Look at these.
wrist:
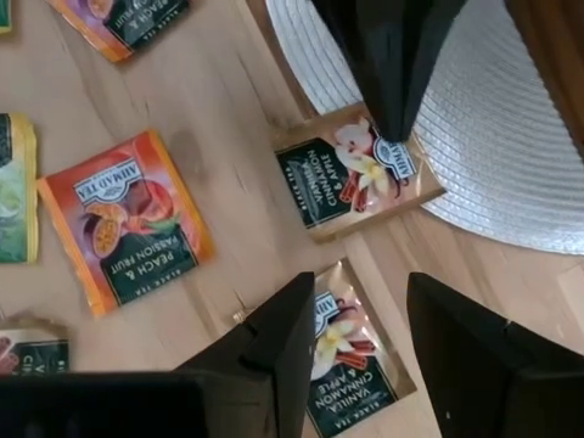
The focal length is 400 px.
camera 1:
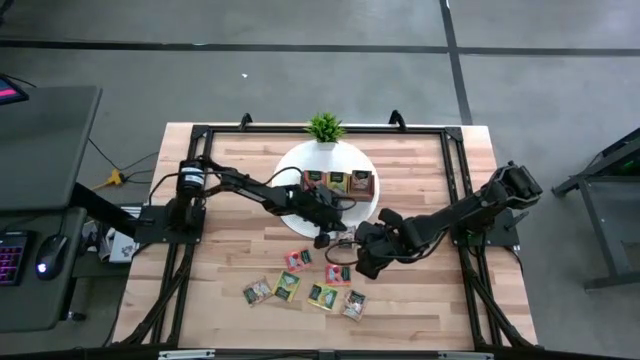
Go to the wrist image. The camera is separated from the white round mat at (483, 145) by twenty-one centimetres.
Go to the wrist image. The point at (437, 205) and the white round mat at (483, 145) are four centimetres apart.
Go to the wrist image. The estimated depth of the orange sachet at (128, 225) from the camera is twenty centimetres.
